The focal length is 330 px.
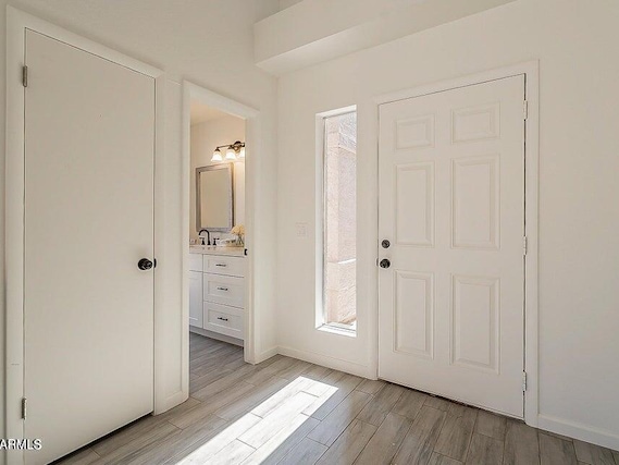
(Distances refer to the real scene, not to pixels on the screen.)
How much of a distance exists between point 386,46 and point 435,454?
2588 mm

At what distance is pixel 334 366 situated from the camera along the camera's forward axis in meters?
2.65

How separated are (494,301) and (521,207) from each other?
0.59 m

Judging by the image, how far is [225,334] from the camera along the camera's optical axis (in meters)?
3.20

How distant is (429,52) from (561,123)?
942 mm

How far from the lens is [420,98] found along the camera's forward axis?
7.39 feet

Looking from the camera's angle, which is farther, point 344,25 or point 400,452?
point 344,25

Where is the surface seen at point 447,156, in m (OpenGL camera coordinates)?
(0.91, 0.50, -2.15)

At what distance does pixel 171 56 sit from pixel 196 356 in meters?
2.38

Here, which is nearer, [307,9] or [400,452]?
[400,452]

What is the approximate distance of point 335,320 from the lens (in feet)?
9.76

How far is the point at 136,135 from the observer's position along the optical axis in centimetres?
192

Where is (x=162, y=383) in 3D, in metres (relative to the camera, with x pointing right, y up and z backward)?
(-0.92, -0.95, -2.08)

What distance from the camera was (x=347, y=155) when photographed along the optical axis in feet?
9.94

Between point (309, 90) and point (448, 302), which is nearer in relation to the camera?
point (448, 302)

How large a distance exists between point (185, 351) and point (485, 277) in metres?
2.01

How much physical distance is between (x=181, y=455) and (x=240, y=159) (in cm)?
308

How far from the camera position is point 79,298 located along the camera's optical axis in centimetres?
170

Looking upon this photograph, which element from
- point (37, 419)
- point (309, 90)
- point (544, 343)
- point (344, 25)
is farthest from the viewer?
point (309, 90)

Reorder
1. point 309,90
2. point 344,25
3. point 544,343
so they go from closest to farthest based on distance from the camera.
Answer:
point 544,343 → point 344,25 → point 309,90

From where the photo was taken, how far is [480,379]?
2071mm

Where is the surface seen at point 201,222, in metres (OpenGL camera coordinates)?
(-1.42, 0.13, -4.35)

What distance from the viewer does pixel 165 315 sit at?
2.10m
